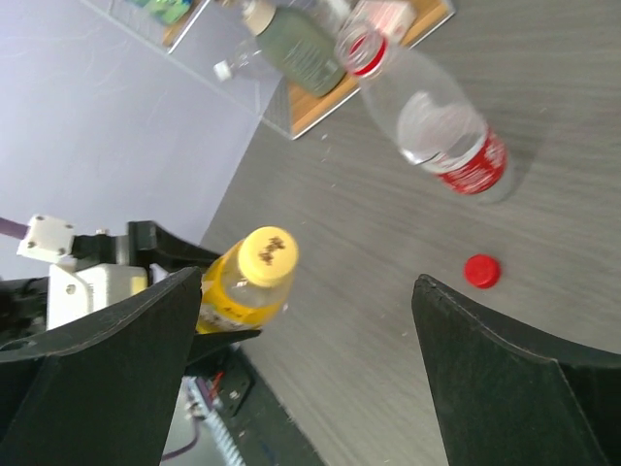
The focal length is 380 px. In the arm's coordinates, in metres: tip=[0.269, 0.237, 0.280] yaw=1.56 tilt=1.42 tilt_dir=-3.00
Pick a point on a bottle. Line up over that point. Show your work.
Bottle: at (417, 104)
Where the gripper would land: (526, 358)
Offset right in the picture ≈ 0.019 m (measured in the arm's xy plane; from this camera angle, the point appears left of the landing spot)
Offset up in the picture ≈ 0.146 m
Picture right, in the arm's axes = (cos(yaw), sin(yaw)) = (cos(1.56), sin(1.56)) = (0.011, 1.000)
Picture up, in the arm's axes = (-sin(yaw), cos(yaw)) = (-1.000, 0.011)
Move = offset right × picture right + offset up × picture up = 0.019 × (0.011, 1.000) + 0.146 × (-1.000, 0.011) = (-0.146, 0.021) m
Goal = tip + move = (0.269, 0.237) + (-0.146, 0.021) = (0.123, 0.258) m
Length of the move = √((-0.146)² + 0.021²) = 0.148 m
Lined up before the move (within 0.02 m)? 0.148 ≥ 0.02, so no
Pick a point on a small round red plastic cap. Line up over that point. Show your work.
Small round red plastic cap: at (481, 271)
Where the gripper would land: (526, 358)
Offset right in the picture ≈ -0.016 m
Offset up in the picture ≈ 0.079 m
Picture right, in the arm's axes = (cos(yaw), sin(yaw)) = (cos(1.56), sin(1.56)) = (0.011, 1.000)
Picture up, in the arm's axes = (-sin(yaw), cos(yaw)) = (-1.000, 0.011)
Move = offset right × picture right + offset up × picture up = -0.016 × (0.011, 1.000) + 0.079 × (-1.000, 0.011) = (-0.079, -0.015) m
Goal = tip + move = (0.269, 0.237) + (-0.079, -0.015) = (0.190, 0.222) m
Length of the move = √((-0.079)² + (-0.015)²) = 0.080 m
Lined up before the move (within 0.02 m)? 0.080 ≥ 0.02, so no
